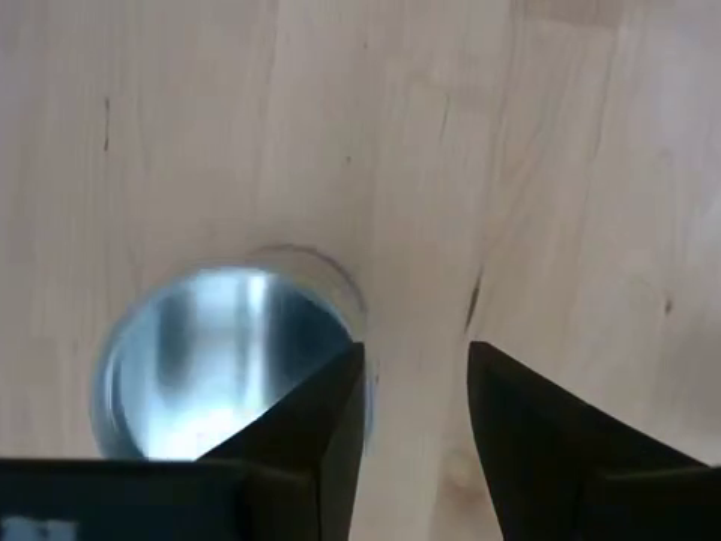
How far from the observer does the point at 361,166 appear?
0.21m

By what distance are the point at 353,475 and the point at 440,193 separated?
0.14 metres

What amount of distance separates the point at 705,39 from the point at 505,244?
0.12m

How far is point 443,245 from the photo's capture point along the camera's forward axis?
0.21 metres

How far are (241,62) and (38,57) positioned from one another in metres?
0.08

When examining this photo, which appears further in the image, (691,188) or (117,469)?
(691,188)

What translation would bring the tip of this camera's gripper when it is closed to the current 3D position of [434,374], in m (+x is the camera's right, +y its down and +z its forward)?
(0.021, 0.026, 0.106)

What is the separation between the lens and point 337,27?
0.20 m

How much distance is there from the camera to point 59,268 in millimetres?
210

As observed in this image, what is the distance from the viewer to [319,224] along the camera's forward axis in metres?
0.21

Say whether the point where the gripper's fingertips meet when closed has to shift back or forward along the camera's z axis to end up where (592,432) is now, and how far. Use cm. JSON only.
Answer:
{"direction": "back", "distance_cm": 4.5}

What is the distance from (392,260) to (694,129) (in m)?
0.14

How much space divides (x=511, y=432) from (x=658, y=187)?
178 millimetres

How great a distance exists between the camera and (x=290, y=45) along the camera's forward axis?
0.20m

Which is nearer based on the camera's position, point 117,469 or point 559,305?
point 117,469

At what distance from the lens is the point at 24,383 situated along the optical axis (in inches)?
8.45

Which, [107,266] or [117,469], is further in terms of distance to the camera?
[107,266]

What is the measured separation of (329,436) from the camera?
0.06 metres

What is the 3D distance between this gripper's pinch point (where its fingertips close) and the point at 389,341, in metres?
0.11

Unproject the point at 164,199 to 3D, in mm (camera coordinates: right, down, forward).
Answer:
(-83, -30, 208)

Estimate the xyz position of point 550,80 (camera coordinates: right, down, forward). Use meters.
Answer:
(0.081, -0.081, 0.204)

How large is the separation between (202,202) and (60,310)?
7.8 centimetres

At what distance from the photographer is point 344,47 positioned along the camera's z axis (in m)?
0.20

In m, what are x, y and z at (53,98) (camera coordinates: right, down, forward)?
(-0.128, -0.072, 0.204)

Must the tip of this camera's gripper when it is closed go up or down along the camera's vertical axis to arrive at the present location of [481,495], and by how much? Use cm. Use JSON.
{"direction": "down", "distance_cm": 8.3}
